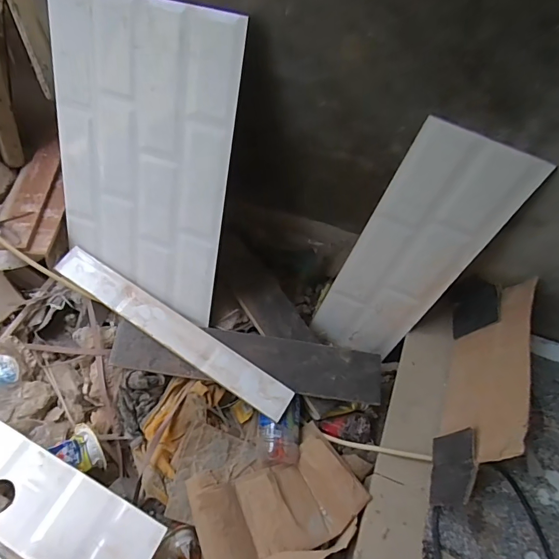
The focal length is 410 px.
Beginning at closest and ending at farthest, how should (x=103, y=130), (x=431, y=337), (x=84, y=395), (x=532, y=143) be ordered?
(x=532, y=143), (x=103, y=130), (x=84, y=395), (x=431, y=337)

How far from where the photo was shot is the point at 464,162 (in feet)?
1.445

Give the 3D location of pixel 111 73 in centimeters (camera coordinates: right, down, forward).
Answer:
(-19.6, -23.9, 47.2)

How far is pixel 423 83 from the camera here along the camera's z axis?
40.4 centimetres

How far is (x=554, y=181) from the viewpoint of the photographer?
433mm

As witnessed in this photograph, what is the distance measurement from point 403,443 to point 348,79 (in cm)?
45.5

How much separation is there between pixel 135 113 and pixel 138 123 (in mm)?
11

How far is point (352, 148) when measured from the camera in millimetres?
500

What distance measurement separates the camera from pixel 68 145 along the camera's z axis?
53.8 centimetres

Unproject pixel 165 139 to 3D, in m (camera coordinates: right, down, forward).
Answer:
(-0.137, -0.166, 0.484)

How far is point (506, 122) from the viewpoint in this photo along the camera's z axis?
40.3 centimetres

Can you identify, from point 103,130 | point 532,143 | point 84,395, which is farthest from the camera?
point 84,395

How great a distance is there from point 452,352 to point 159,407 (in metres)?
0.430

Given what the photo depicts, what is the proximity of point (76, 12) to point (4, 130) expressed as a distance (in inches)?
10.14

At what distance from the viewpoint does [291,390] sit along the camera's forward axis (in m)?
0.580

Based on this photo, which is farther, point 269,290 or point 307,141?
point 269,290

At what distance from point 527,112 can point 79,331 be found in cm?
63.2

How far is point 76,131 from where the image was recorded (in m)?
0.522

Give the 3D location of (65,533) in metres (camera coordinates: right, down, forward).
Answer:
(-0.235, 0.279, 0.429)

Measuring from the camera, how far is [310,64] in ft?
1.407

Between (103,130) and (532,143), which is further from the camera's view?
(103,130)

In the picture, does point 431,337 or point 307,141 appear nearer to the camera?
point 307,141

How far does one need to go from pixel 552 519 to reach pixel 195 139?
25.09 inches
